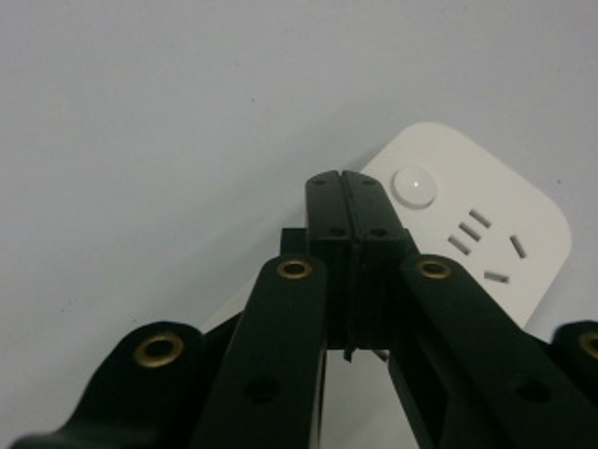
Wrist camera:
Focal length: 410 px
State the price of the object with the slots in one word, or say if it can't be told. Unknown
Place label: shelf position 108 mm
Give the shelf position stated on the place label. 108 mm
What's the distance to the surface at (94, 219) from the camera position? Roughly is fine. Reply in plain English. Looks like 151 mm.
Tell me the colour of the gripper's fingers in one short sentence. The gripper's fingers are black.
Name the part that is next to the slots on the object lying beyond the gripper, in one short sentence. A round button is next to the slots.
